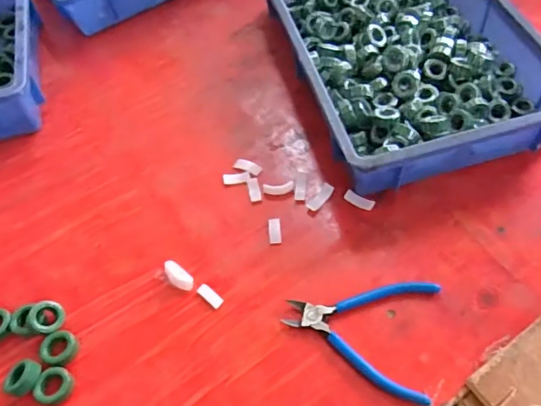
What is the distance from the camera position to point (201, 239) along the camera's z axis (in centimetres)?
54.3

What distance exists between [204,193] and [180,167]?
0.051 metres

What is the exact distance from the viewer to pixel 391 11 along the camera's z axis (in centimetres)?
65.5

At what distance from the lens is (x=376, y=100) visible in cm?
57.1

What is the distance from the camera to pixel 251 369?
0.456 m

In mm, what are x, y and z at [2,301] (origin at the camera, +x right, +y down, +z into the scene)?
(-263, 97, 530)

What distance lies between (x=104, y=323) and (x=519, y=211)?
1.454 feet

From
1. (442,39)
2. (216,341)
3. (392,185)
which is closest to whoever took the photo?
(216,341)

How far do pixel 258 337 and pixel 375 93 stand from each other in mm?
305

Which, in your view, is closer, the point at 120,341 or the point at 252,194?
the point at 120,341

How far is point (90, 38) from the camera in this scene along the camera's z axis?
0.764 metres

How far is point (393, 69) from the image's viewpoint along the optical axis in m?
0.576

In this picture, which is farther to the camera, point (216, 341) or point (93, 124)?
point (93, 124)

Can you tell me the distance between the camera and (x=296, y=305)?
482mm

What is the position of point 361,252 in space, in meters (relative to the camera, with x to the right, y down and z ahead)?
(0.096, 0.051, 0.509)

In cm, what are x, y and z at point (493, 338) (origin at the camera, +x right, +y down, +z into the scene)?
(20.9, 12.7, 44.3)

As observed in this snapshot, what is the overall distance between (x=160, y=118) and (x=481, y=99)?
0.393 meters

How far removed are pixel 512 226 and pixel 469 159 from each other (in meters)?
0.087

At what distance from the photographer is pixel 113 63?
2.399 feet

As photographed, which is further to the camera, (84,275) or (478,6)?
(478,6)

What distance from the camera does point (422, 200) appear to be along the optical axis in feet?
1.758

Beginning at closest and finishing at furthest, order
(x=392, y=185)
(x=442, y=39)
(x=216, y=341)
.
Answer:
(x=216, y=341)
(x=392, y=185)
(x=442, y=39)

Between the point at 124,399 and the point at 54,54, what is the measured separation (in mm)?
518
